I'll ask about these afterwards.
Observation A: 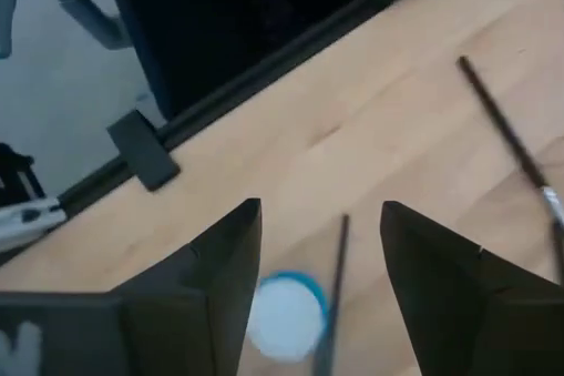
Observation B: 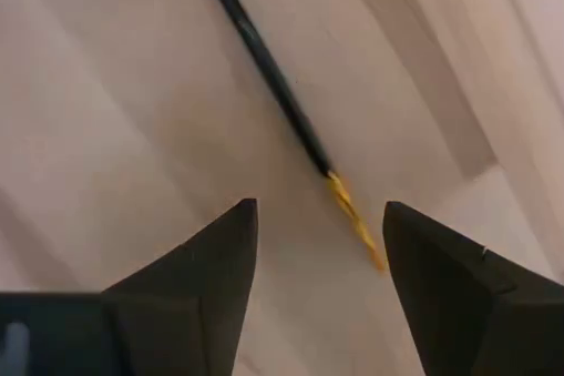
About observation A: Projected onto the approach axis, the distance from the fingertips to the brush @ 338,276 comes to 9 cm.
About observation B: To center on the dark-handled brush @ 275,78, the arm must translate left.
